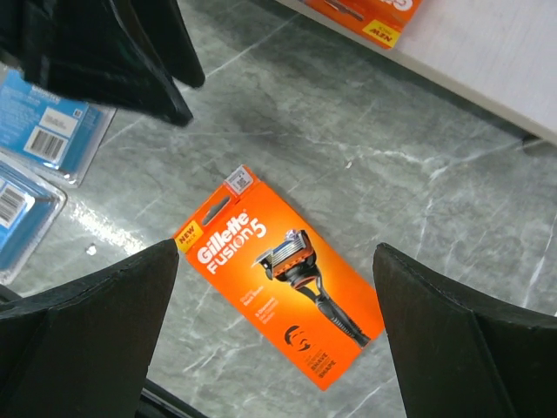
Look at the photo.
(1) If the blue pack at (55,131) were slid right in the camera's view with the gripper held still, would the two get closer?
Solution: yes
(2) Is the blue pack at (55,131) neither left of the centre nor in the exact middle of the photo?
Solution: no
